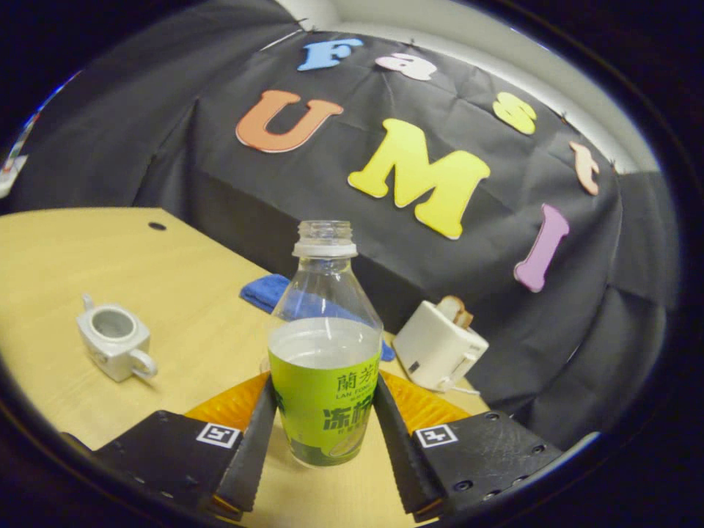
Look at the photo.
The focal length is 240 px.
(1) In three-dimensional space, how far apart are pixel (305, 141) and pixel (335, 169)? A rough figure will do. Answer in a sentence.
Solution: The Euclidean distance from pixel (305, 141) to pixel (335, 169) measures 16 cm.
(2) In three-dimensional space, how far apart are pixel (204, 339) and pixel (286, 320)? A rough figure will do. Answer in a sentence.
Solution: The Euclidean distance from pixel (204, 339) to pixel (286, 320) measures 24 cm.
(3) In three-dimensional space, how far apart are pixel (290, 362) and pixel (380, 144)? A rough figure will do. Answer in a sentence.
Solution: The Euclidean distance from pixel (290, 362) to pixel (380, 144) measures 73 cm.
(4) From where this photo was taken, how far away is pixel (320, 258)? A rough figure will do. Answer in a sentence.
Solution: Seen from the camera, pixel (320, 258) lies at a depth of 11 cm.
